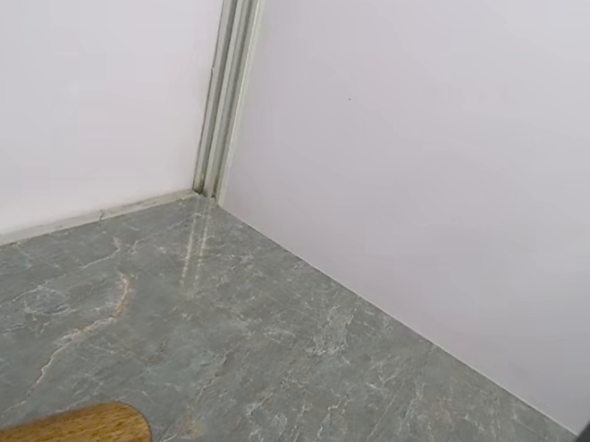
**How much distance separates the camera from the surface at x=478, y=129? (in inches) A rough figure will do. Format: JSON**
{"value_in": 27}

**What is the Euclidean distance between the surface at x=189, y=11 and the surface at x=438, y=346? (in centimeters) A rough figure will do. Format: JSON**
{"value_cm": 51}

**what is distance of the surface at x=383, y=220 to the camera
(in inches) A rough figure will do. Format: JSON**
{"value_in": 30}

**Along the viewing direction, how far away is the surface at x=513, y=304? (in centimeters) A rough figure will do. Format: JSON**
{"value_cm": 67}

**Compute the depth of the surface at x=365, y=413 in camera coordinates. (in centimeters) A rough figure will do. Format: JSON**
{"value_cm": 56}

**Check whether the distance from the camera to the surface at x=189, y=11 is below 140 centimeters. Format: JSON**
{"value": true}

